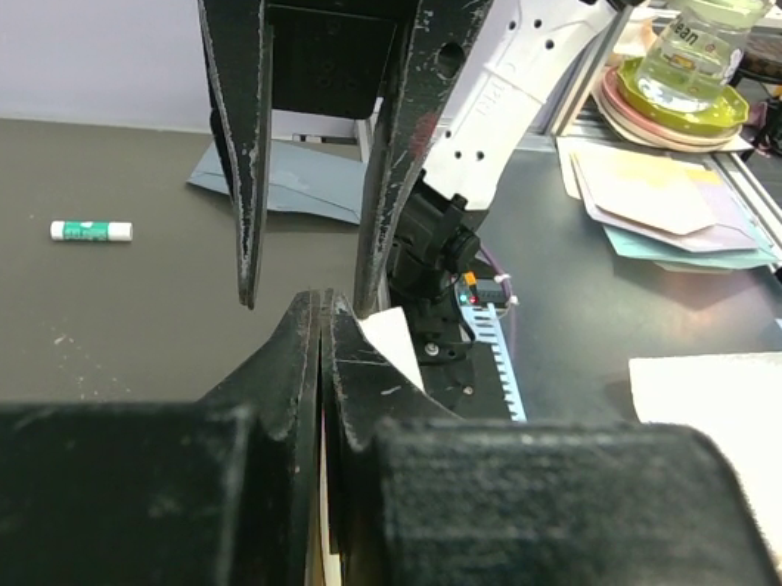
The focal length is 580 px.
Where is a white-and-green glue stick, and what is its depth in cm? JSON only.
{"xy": [92, 231], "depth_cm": 61.4}
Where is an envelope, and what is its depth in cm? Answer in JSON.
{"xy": [295, 183], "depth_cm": 72.4}
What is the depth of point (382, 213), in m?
0.168
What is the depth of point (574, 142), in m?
0.848
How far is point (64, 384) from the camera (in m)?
0.511
